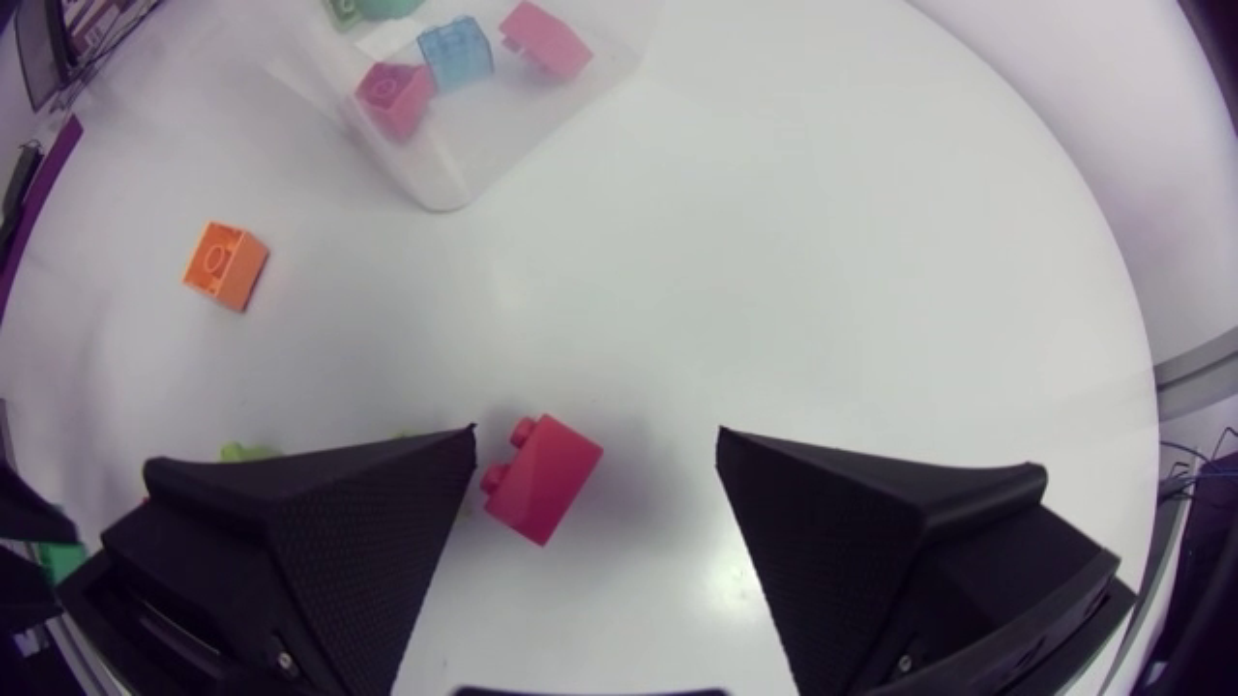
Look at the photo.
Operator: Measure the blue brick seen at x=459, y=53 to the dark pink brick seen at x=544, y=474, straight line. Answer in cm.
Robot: about 19.1 cm
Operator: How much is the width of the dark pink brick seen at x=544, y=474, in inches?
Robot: about 0.8 in
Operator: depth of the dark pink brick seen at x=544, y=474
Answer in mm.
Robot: about 110 mm
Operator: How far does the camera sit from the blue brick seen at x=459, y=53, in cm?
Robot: about 17.6 cm
